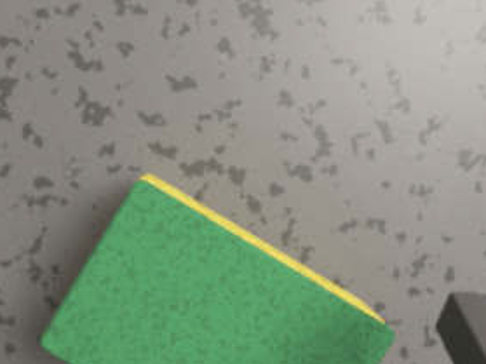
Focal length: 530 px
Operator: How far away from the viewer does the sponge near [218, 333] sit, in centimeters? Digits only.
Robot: 16
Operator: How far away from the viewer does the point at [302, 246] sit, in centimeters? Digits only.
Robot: 19
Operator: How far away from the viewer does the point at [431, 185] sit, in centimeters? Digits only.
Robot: 19
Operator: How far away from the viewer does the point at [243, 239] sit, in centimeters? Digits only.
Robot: 16
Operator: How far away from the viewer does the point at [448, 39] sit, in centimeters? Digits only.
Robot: 19
